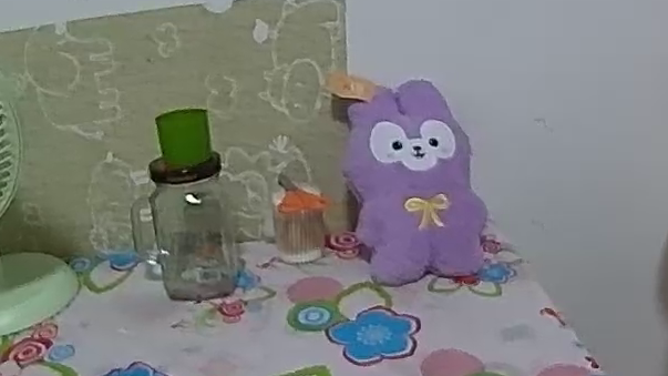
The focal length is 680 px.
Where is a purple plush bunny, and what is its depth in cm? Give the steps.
Position in the image: (406, 164)
Edge pixels: (357, 195), (469, 172)
Size in pixels = sqrt((469 - 357)**2 + (195 - 172)**2) = 114 px
Actual size ~ 12.1 cm
Depth = focal length * actual size / size in pixels = 680 * 12.1 / 114 = 72.2 cm
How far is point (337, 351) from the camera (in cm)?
58.6
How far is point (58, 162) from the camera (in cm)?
79.4
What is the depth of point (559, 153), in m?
0.79
